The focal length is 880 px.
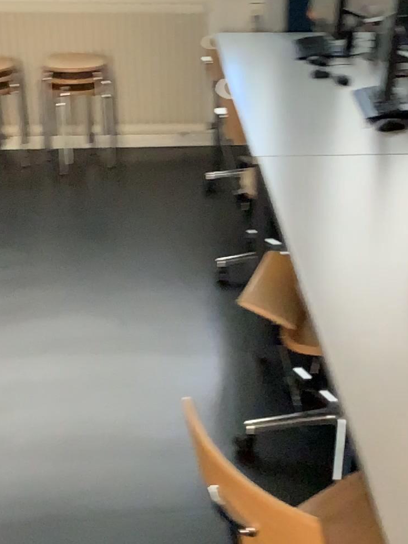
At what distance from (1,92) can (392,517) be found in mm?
4030

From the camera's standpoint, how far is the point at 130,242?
398 cm

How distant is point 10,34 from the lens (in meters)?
4.89

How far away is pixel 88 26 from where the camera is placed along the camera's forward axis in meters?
4.96

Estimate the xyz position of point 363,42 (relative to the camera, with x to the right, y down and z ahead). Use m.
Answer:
(0.77, -1.11, 4.22)

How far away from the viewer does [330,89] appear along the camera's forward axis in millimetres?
3632

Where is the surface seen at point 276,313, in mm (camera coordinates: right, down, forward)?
(200, 114, 2458)

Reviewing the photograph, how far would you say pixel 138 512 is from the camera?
7.75 feet

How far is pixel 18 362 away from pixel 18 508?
75 cm

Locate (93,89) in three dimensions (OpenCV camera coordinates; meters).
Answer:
(-0.61, -1.00, 4.83)

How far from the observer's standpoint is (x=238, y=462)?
102 inches

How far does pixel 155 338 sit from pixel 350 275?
4.42 ft

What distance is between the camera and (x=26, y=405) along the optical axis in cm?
282

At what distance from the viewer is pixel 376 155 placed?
279 cm

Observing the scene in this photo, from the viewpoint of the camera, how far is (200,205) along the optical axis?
4.40m
